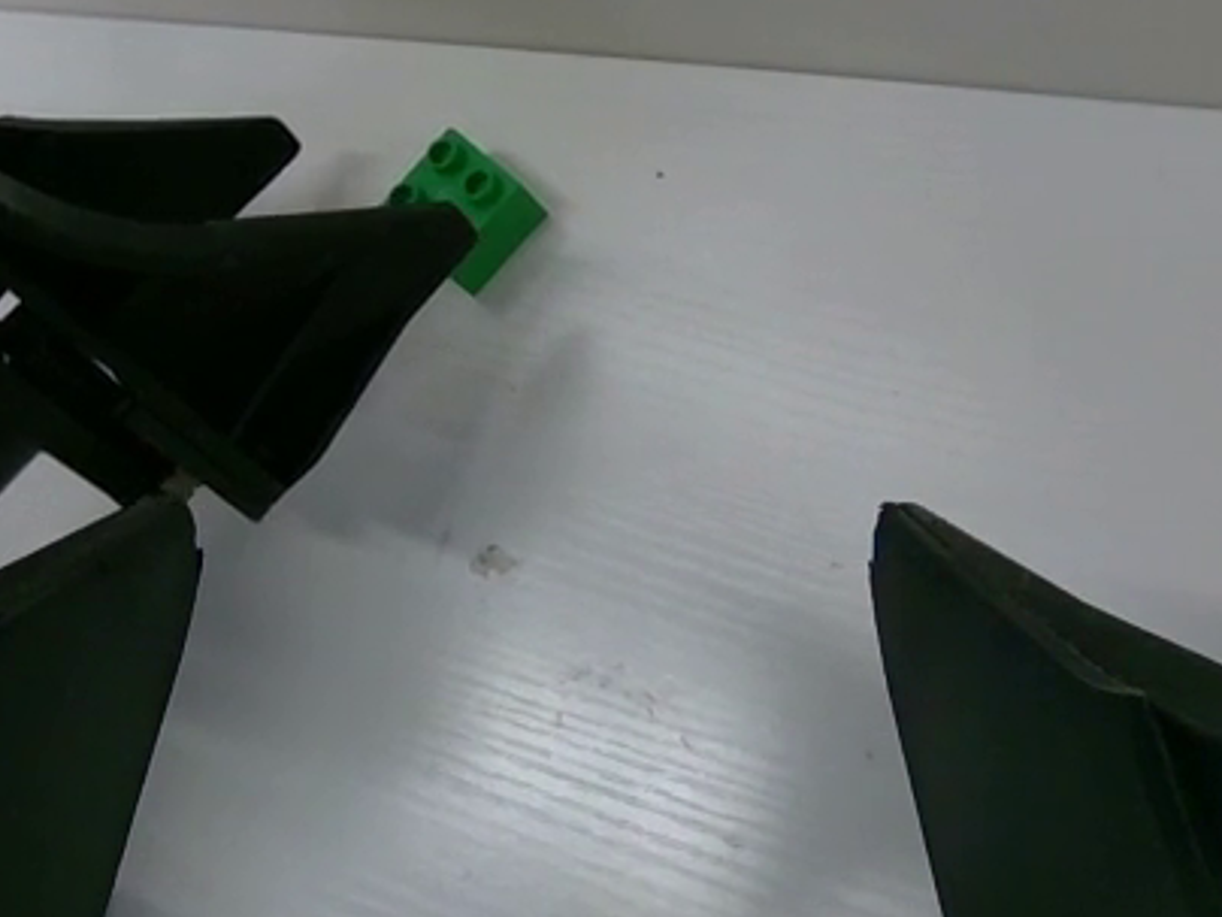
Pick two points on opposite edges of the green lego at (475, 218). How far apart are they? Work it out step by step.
Physical span ≈ 3.4 cm
Endpoints: (421, 164), (509, 252)
Apparent span = √((509 - 421)² + (252 - 164)²) = 124 px
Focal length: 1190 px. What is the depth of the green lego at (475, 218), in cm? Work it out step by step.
Depth = focal length · physical span / apparent span = 1190 · 3.4 / 124 = 32.6 cm
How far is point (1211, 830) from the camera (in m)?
0.069
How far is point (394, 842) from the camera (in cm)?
29.3
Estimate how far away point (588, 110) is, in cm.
33.8
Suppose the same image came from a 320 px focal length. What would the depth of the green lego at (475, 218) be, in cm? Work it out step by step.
Depth = focal length · physical span / apparent span = 320 · 3.4 / 124 = 8.8 cm
